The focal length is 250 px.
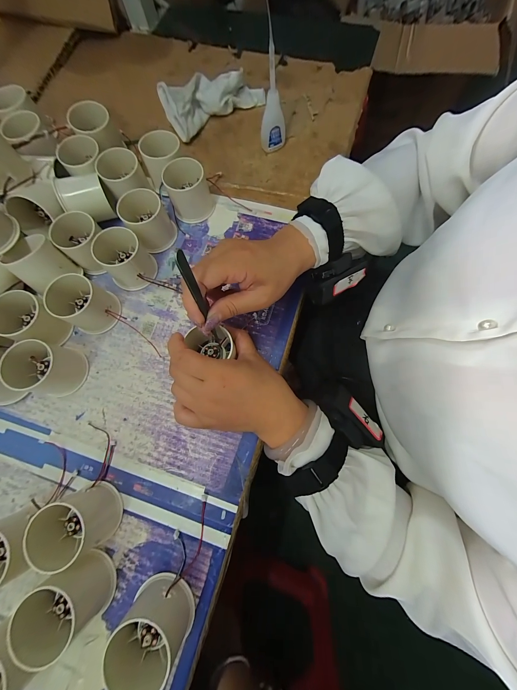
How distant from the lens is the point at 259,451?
0.26m

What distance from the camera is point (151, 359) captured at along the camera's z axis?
290 millimetres

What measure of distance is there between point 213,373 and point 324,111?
44.0cm

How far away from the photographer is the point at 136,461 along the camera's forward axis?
0.26 meters

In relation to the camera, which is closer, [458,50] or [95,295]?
[95,295]

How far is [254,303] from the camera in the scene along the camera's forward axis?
0.22 m

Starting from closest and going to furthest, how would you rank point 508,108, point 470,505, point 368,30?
point 470,505 < point 508,108 < point 368,30

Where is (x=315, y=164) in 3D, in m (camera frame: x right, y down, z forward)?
(0.081, -0.258, 0.354)

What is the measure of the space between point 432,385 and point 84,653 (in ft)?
1.24

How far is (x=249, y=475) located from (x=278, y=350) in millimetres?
137

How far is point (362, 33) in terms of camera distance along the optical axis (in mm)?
435

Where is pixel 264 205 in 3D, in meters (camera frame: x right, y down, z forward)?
(0.008, -0.192, 0.339)

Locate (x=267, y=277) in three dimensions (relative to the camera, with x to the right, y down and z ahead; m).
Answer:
(0.008, -0.059, 0.215)

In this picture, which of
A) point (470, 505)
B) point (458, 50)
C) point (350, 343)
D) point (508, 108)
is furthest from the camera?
point (458, 50)

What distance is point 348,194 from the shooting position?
0.25 metres

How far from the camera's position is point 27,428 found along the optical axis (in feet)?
0.89

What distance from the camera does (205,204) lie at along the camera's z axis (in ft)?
1.11

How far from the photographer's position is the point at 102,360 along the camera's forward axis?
0.955 feet

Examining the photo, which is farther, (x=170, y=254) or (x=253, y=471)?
(x=170, y=254)

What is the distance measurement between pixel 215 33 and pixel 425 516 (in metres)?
0.76

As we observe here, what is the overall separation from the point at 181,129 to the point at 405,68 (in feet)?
2.87

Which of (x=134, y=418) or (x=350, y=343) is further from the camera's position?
(x=350, y=343)

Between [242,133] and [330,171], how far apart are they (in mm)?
207
